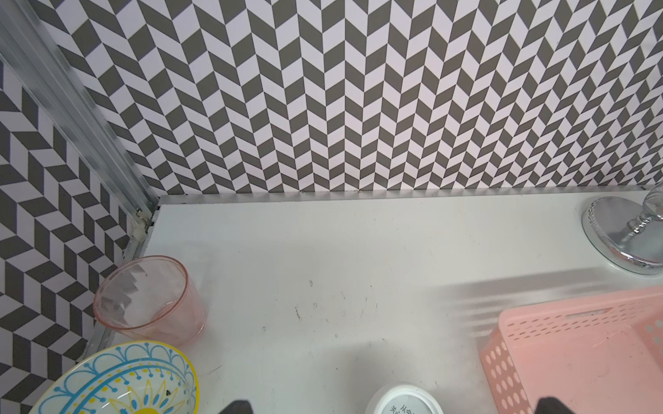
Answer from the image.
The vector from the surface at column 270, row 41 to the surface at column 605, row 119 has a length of 51.6 centimeters.
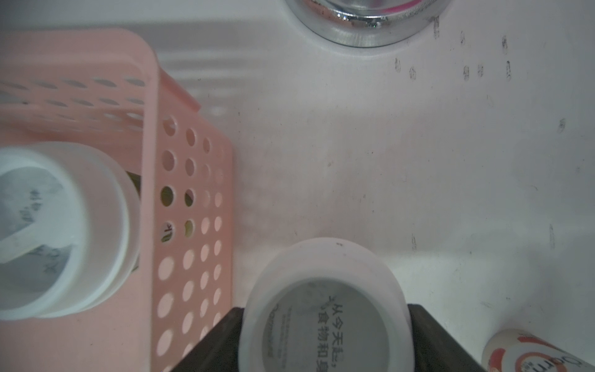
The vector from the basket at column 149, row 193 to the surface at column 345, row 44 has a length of 16.2 centimeters.
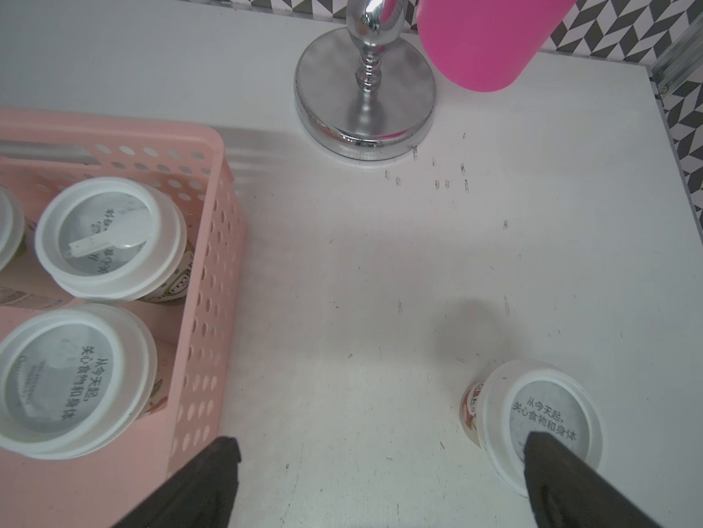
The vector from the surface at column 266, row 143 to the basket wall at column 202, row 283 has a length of 18.0 centimeters.
